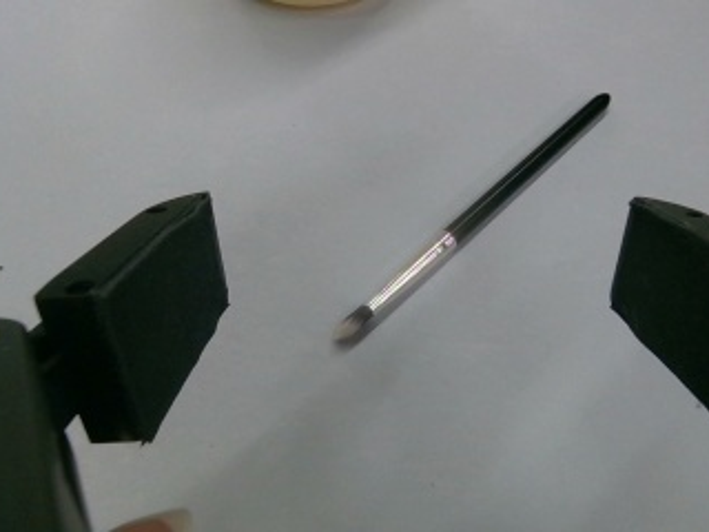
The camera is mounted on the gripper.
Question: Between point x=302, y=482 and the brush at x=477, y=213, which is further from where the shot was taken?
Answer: the brush at x=477, y=213

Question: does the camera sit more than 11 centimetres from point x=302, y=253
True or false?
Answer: true

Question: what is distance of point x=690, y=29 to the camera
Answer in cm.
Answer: around 22.0 centimetres

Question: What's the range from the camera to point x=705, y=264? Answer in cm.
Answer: around 7.3 centimetres

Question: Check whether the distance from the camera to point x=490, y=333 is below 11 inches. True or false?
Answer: true

